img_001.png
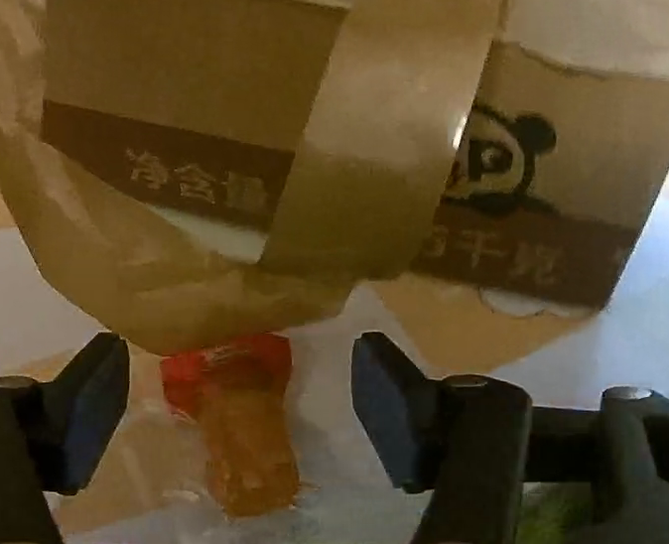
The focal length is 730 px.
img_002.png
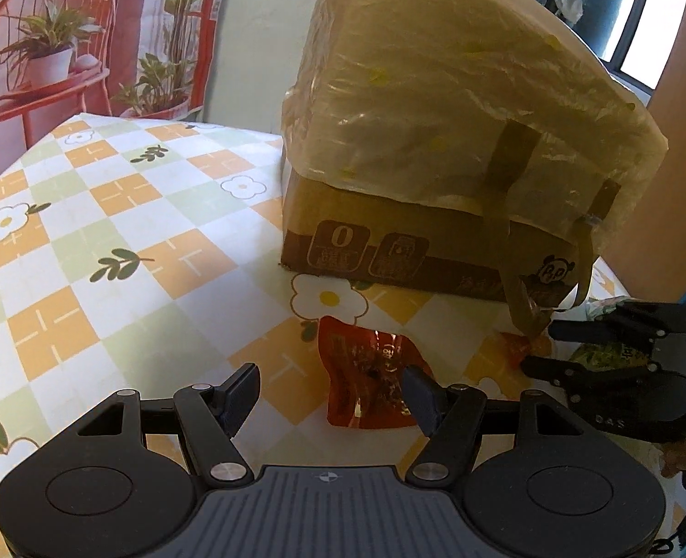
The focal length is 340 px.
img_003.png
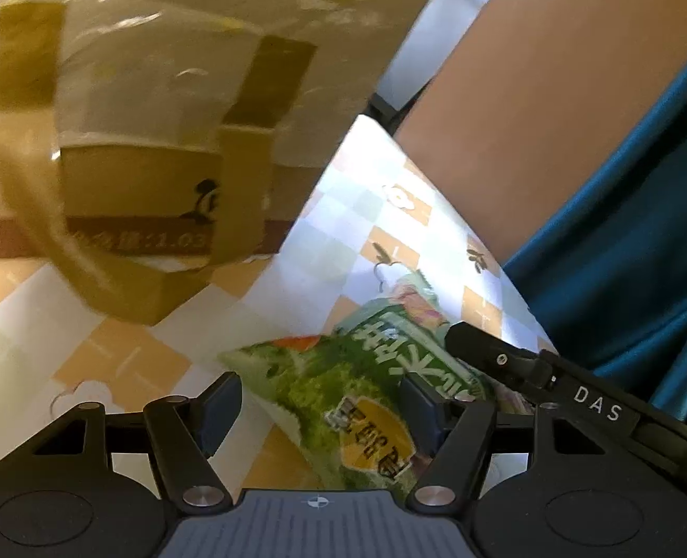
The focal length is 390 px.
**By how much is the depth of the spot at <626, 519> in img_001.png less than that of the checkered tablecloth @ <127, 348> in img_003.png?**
3.6 inches

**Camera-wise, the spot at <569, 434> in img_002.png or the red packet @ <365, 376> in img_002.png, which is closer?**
the spot at <569, 434> in img_002.png

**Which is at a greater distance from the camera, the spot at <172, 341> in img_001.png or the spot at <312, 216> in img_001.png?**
the spot at <172, 341> in img_001.png

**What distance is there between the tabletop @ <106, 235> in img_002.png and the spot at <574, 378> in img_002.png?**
13.9 inches

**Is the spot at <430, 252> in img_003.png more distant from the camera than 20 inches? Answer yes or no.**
no

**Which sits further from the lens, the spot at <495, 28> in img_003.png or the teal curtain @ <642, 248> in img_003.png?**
the spot at <495, 28> in img_003.png

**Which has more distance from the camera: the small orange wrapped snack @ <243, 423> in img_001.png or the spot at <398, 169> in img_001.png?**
the small orange wrapped snack @ <243, 423> in img_001.png

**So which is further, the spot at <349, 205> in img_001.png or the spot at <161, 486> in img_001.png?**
the spot at <161, 486> in img_001.png

